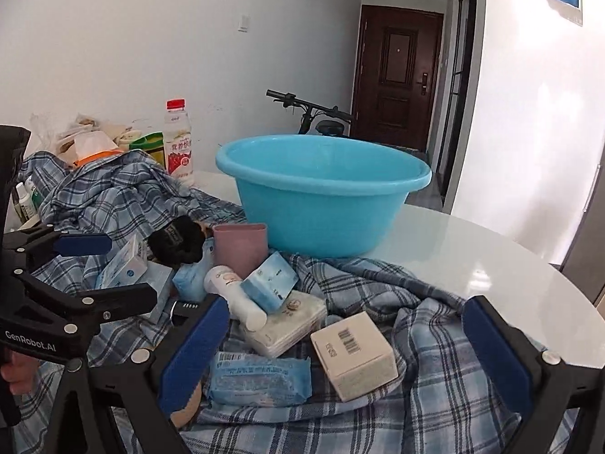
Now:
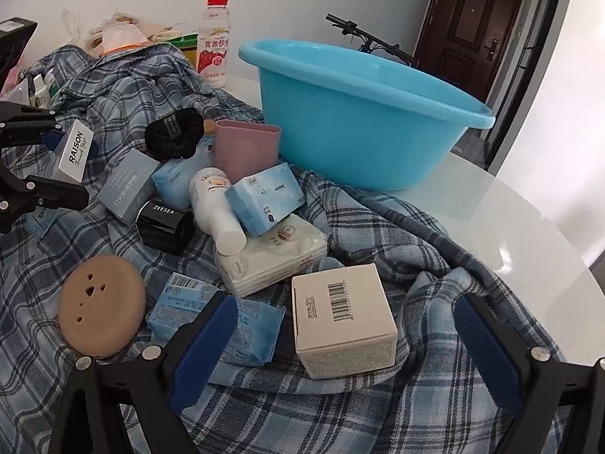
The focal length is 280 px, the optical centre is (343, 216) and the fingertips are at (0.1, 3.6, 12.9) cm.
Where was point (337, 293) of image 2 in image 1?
[345, 336]
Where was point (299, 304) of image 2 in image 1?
[321, 350]
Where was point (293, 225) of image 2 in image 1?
[297, 298]
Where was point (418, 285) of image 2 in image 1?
[400, 318]
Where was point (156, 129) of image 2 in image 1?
[163, 240]
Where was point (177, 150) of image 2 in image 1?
[188, 257]
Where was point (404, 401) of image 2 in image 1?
[413, 399]
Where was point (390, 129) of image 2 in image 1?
[351, 212]
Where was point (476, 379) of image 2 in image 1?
[462, 372]
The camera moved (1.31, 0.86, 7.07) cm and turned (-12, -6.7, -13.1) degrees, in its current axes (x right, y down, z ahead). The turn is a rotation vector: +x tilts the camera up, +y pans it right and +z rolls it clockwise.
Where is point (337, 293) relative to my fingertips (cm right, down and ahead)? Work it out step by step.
Match in image 1: (345, 336)
Lens distortion: too large to triangulate
Depth by eye ≈ 14.8 cm
Right of the camera = (x - centre x) × depth / focal length = (337 - 343) × 14.8 / 280 = -0.3 cm
Down from the camera = (y - centre y) × depth / focal length = (293 - 216) × 14.8 / 280 = 4.1 cm
Offset = (right, down, depth) - fingertips = (-0.3, 4.1, 14.8) - (0.1, 3.6, 12.9) = (-0.4, 0.5, 1.9) cm
Would the fingertips close on that exact spot? no
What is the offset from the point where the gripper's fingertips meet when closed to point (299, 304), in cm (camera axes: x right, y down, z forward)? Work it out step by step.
Match in image 1: (321, 350)
Lens distortion: too large to triangulate
Depth by eye ≈ 14.4 cm
Right of the camera ≈ -2.4 cm
Down from the camera ≈ 4.7 cm
Offset = (right, down, depth) - fingertips = (-2.4, 4.7, 14.4) - (0.1, 3.6, 12.9) = (-2.5, 1.1, 1.5) cm
Would the fingertips close on that exact spot? maybe
